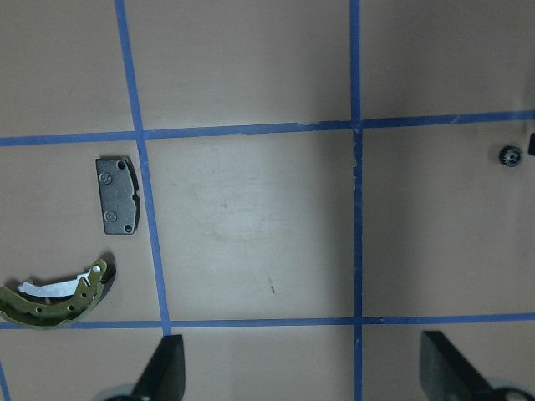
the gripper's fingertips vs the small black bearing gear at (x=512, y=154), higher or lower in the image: Lower.
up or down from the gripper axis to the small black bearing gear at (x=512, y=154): Up.
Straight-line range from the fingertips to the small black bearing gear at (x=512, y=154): 367 mm.
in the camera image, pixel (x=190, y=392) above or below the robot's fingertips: Below.
